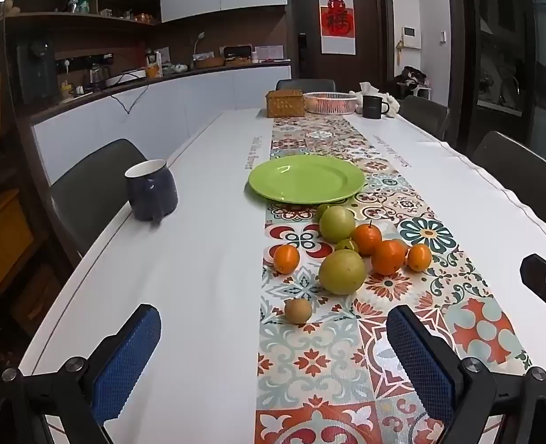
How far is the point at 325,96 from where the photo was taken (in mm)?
1207

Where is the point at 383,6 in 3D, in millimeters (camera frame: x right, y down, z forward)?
(1006, -1976, 1777)

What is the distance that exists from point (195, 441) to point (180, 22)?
2.528 metres

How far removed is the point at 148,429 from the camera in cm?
16.2

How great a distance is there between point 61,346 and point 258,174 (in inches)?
17.32

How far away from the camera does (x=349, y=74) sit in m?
2.277

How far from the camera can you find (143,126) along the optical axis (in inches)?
54.21

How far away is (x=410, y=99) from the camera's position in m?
1.050

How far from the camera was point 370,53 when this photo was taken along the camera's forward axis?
2.140 m

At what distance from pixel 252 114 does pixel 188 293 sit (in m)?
1.069

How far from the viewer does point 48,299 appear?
83.5 cm

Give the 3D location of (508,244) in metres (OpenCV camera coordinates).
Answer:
(0.385, 0.033, 0.324)

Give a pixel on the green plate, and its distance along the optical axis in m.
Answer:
(307, 178), 0.526 m

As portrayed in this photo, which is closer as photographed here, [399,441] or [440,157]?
[399,441]

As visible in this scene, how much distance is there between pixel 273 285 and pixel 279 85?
1.489 meters

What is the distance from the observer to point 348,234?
0.344 metres

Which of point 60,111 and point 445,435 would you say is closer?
point 445,435
